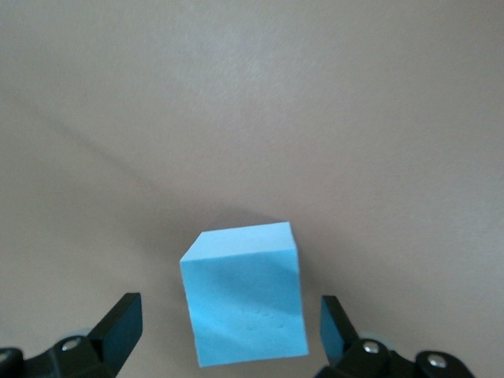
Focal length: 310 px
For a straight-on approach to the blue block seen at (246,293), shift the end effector 7 mm right and 8 mm up.
